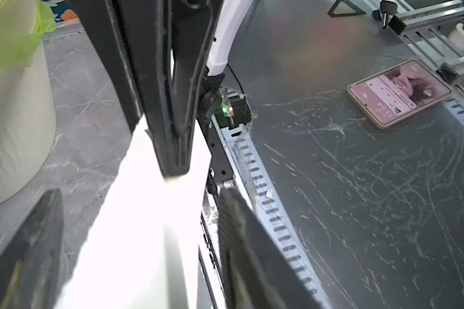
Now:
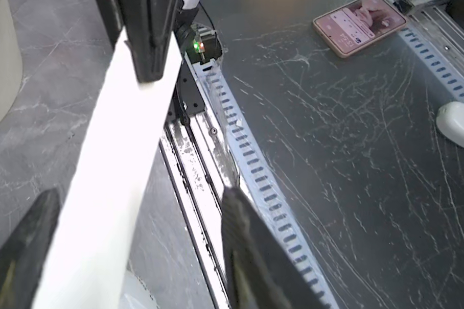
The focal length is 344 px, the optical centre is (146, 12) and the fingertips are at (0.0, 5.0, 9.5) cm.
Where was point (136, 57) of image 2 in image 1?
[158, 147]
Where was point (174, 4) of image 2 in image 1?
[196, 87]
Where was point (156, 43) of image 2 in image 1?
[178, 132]
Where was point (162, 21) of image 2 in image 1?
[183, 109]
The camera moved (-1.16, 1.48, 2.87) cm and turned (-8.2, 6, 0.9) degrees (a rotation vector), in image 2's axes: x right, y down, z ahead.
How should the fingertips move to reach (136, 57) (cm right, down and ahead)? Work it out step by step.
In image 1: (158, 147)
Lens distortion: small, but non-square pixels can throw off triangulation
Estimated depth ≈ 12.3 cm
Right of the camera = (x - centre x) × depth / focal length = (136 - 146) × 12.3 / 344 = -0.4 cm
Down from the camera = (y - centre y) × depth / focal length = (57 - 12) × 12.3 / 344 = 1.6 cm
From the fingertips = (right, down, depth) - fingertips = (-0.4, 1.6, 12.3) - (0.0, 5.0, 9.5) = (-0.4, -3.4, 2.8) cm
Is that point where the fingertips would close? no
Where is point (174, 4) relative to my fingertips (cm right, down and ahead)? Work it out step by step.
In image 1: (196, 87)
Lens distortion: small, but non-square pixels can throw off triangulation
Estimated depth ≈ 13.8 cm
Right of the camera = (x - centre x) × depth / focal length = (174 - 146) × 13.8 / 344 = 1.1 cm
Down from the camera = (y - centre y) × depth / focal length = (4 - 12) × 13.8 / 344 = -0.3 cm
From the fingertips = (right, down, depth) - fingertips = (1.1, -0.3, 13.8) - (0.0, 5.0, 9.5) = (1.1, -5.3, 4.3) cm
Is that point where the fingertips would close? no
